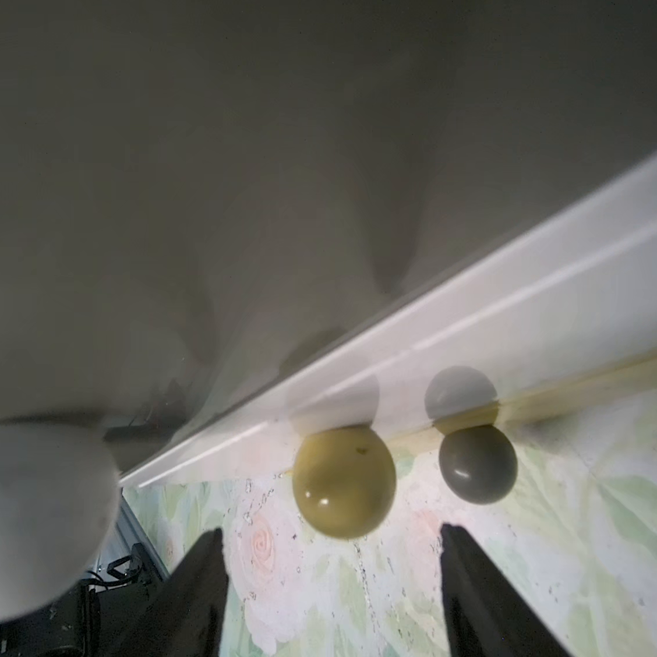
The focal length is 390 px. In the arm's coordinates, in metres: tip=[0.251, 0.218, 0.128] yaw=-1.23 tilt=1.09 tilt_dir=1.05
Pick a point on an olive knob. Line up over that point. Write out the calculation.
Olive knob: at (342, 481)
Where the gripper would land: (374, 534)
Offset right in the image ≈ -0.003 m
Offset up in the image ≈ 0.013 m
Image right, in the arm's axes = (cos(yaw), sin(yaw)) = (cos(-1.23), sin(-1.23)) = (0.334, -0.942)
Image up, in the arm's axes = (-sin(yaw), cos(yaw)) = (0.942, 0.334)
Move = offset right · image right + offset up · image up = -0.003 · (0.334, -0.942) + 0.013 · (0.942, 0.334) = (0.011, 0.007) m
New position = tip + move = (0.251, 0.218) + (0.011, 0.007) = (0.262, 0.225) m
Length of the move = √(0.011² + 0.007²) = 0.013 m
Already lined up (within 0.02 m)? 0.013 < 0.02, so yes
